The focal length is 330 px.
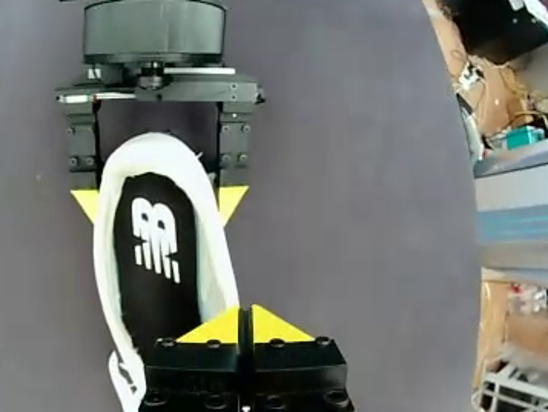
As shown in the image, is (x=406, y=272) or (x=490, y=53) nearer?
(x=406, y=272)

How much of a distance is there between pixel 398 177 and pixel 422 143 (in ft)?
0.206

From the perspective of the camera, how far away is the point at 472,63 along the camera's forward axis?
1582 mm

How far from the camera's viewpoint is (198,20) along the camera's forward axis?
0.112 metres

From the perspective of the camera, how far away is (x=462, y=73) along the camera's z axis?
1.562 metres

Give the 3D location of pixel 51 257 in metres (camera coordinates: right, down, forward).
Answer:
(-0.178, 0.045, 0.216)

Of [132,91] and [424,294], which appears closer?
[132,91]

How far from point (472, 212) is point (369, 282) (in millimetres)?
194

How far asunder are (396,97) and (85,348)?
0.408 m

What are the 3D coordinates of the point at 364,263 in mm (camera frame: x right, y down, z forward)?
(91, 58, 313)

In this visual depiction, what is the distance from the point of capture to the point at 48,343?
0.678ft

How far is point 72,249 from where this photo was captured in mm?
223

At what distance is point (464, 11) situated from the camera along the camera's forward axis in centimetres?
153.0

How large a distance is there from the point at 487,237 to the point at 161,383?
2.511ft

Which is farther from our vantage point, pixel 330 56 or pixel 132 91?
pixel 330 56

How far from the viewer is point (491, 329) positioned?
1512mm

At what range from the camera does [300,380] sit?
75 mm
